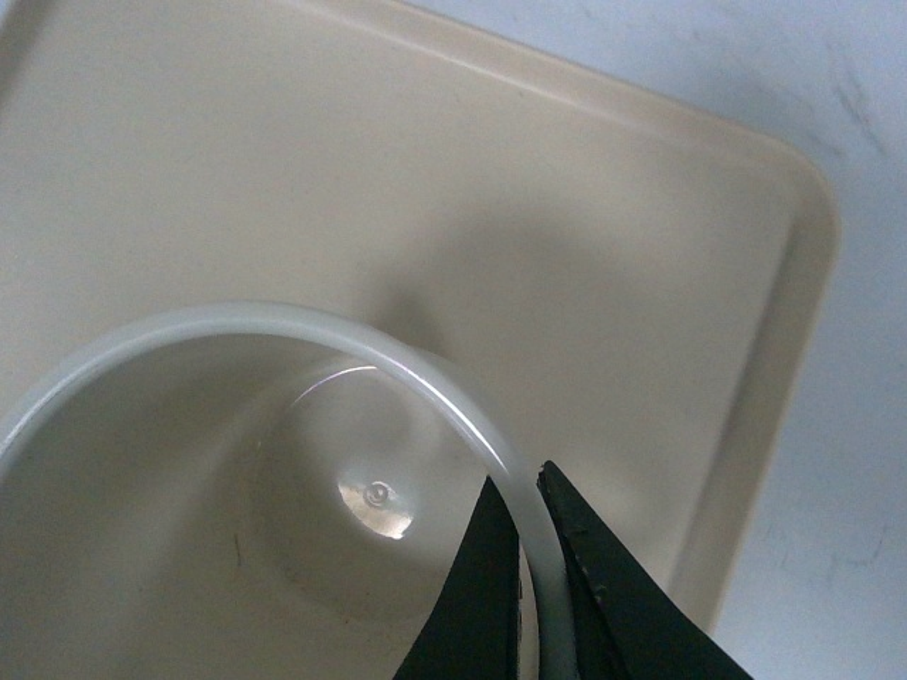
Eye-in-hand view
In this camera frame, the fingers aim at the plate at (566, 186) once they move up.
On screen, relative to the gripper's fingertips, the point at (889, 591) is lower.
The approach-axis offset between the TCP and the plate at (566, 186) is 12.9 cm.
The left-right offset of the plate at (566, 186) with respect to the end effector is 3.2 cm right.
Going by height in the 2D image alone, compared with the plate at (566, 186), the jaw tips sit lower.
